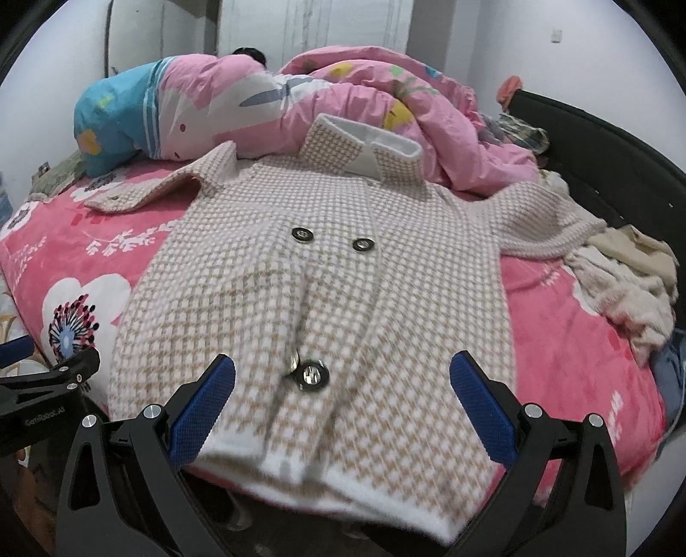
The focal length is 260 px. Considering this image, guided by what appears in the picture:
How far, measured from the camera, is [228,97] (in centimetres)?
42.0

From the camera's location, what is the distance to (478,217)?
1.367 feet

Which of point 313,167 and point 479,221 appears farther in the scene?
point 313,167

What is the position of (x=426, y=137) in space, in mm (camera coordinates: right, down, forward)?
(190, -321, 491)

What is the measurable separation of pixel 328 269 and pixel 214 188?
256mm

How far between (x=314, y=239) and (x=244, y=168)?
0.320 m

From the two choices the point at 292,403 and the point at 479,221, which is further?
the point at 479,221

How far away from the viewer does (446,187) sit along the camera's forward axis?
538 mm

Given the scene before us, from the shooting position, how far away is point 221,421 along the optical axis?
0.523 ft

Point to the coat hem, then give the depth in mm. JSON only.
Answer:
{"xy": [343, 484], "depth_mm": 155}

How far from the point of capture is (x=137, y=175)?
0.517 metres

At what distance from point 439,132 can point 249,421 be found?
23.00 inches

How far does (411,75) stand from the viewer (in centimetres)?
45.5

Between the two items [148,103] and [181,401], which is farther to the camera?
[148,103]

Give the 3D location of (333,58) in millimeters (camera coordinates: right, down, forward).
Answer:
(-16, -616, 525)

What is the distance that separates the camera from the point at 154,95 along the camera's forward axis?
0.421 m

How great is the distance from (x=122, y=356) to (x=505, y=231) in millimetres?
546

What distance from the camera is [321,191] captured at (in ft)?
1.454
